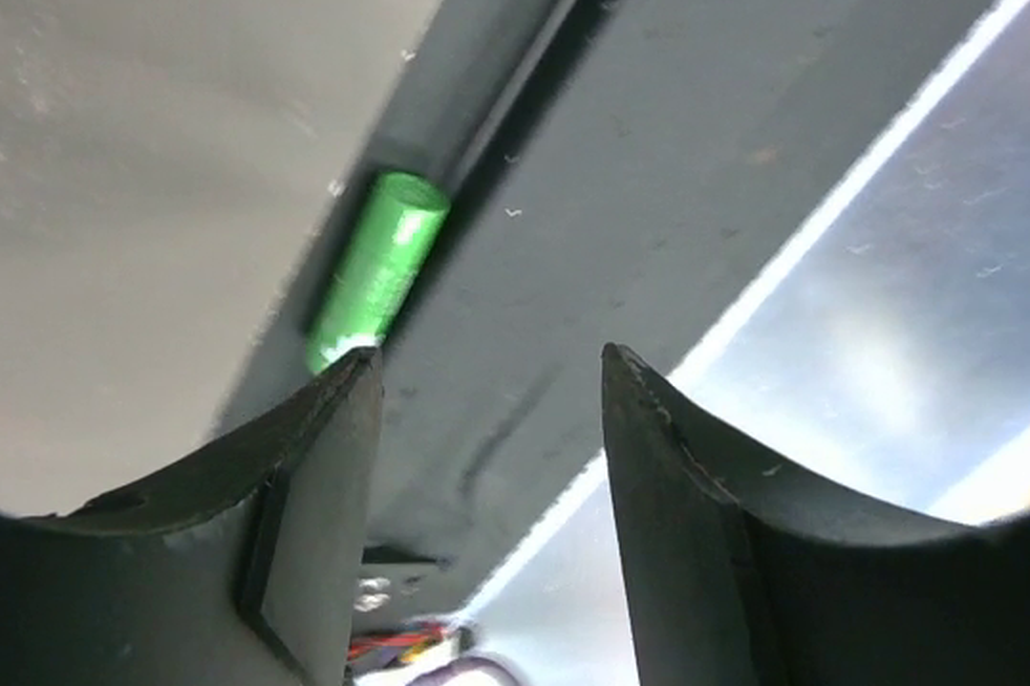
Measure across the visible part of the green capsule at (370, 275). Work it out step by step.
Real size ≈ 2.1 cm
Opposite edges: (341, 261), (406, 294)
Size in the image = √((406 - 341)² + (294 - 261)²) = 73 px
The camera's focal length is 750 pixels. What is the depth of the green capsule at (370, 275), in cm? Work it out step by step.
Depth = focal length · real size / size in the image = 750 · 2.1 / 73 = 21.6 cm
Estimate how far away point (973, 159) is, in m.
0.267
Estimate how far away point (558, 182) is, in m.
0.209
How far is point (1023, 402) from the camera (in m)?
0.428
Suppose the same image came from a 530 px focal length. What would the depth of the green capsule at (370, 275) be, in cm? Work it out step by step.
Depth = focal length · real size / size in the image = 530 · 2.1 / 73 = 15.2 cm
